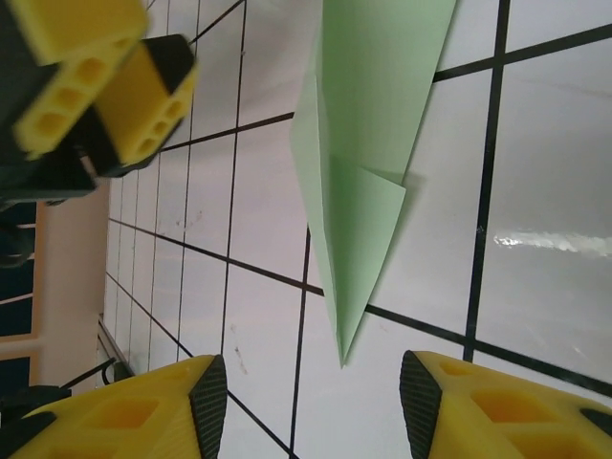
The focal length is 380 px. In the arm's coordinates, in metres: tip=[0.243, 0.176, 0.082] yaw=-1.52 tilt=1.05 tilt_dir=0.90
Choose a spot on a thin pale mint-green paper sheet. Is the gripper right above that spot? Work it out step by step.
Thin pale mint-green paper sheet: at (377, 50)
Spot straight below the gripper: (471, 343)
Gap right in the picture ~ -0.031 m
Gap up in the picture ~ 0.131 m
Picture right, in the arm's axes = (cos(yaw), sin(yaw)) = (cos(-1.52), sin(-1.52)) = (0.051, -0.999)
Picture up, in the arm's axes = (-sin(yaw), cos(yaw)) = (0.999, 0.051)
Move = gap right * picture right + gap up * picture up = -0.031 * (0.051, -0.999) + 0.131 * (0.999, 0.051) = (0.129, 0.038) m
Goal = tip + move = (0.243, 0.176) + (0.129, 0.038) = (0.372, 0.214) m
Distance to move = sqrt(0.129**2 + 0.038**2) = 0.134 m
Lined up (within 0.02 m)? 0.134 >= 0.02, so no
